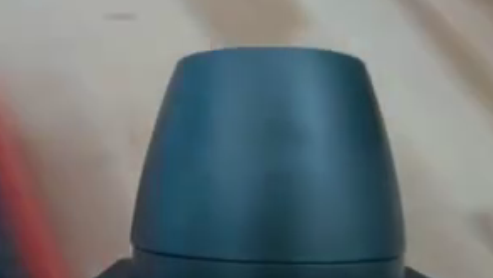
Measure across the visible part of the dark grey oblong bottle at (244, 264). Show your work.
Real span ≈ 4.2 cm
Opposite edges: (135, 264), (402, 264)
Span in pixels = 402 - 135 = 267 px
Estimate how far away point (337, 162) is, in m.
0.081
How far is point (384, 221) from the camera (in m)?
0.083
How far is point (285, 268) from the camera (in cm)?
7.7
